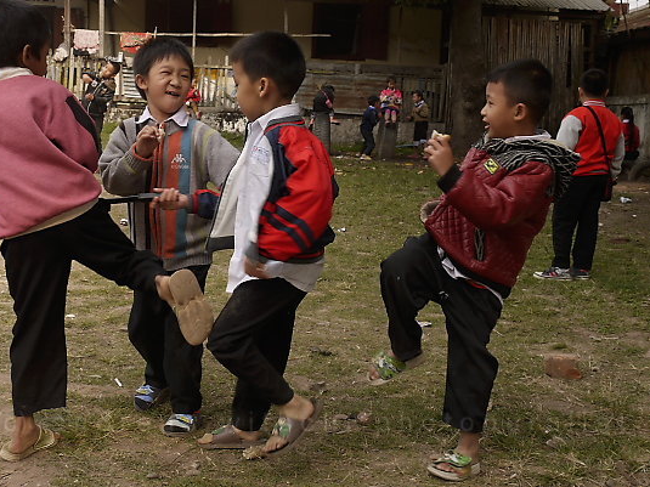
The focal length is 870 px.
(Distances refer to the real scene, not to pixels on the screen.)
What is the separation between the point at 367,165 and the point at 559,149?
39.3 ft

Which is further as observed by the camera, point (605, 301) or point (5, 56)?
point (605, 301)

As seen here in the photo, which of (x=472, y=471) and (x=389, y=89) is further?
(x=389, y=89)

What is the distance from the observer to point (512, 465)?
3582 millimetres

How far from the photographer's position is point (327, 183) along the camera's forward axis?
126 inches

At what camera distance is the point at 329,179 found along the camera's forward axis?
10.7ft

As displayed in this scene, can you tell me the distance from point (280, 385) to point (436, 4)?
17.2 m

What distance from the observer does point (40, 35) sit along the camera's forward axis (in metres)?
3.41

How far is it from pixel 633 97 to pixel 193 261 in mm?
15424

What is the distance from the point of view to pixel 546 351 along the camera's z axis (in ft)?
17.6

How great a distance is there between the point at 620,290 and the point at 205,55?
15271 millimetres

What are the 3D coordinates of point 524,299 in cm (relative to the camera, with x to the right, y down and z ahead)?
(154, 43, 678)

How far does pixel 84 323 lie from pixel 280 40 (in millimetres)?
2932

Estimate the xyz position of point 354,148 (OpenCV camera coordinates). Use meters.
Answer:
(0.62, -2.00, 18.46)

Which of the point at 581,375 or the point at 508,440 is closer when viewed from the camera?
the point at 508,440

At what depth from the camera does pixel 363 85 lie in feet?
64.7

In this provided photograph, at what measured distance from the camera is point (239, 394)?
3671mm

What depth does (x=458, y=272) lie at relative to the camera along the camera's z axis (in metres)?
3.50

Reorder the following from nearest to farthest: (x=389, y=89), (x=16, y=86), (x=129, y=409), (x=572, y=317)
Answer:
1. (x=16, y=86)
2. (x=129, y=409)
3. (x=572, y=317)
4. (x=389, y=89)

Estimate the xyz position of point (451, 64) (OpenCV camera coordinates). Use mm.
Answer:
(2699, -3816, 18713)

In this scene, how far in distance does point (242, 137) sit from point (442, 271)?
14870mm

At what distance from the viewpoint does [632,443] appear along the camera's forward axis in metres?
3.83

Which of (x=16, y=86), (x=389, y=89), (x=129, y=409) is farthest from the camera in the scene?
(x=389, y=89)
